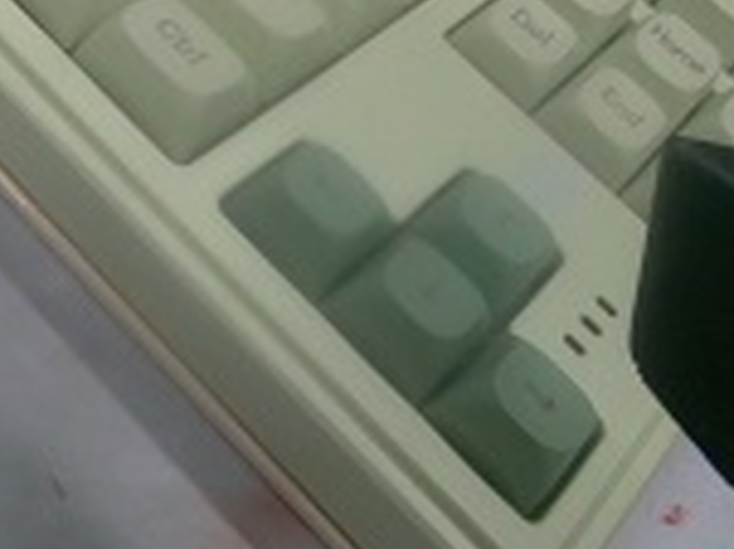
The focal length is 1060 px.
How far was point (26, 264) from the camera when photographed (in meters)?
0.148

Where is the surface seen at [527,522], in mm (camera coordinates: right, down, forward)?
(19, 31, 140)

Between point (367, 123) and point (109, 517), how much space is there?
0.068 m

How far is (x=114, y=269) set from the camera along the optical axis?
0.473ft

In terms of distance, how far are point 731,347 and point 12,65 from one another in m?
0.098

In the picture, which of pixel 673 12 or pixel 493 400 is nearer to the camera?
pixel 493 400

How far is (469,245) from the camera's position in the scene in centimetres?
15.1

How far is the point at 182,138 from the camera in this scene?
0.142m

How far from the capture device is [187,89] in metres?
0.141

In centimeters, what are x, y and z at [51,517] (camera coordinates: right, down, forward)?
(-4.0, 3.1, 13.3)

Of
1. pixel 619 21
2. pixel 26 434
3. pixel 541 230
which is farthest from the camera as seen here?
pixel 619 21

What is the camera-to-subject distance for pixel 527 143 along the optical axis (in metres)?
0.174

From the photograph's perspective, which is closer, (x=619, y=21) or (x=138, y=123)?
(x=138, y=123)

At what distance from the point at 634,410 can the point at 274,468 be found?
5.1 centimetres

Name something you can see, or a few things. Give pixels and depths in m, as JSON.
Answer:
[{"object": "arrow keys", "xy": [425, 289], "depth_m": 0.142}]

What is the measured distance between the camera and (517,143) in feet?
0.566

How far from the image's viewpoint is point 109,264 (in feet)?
0.473

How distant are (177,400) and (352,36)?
63 mm
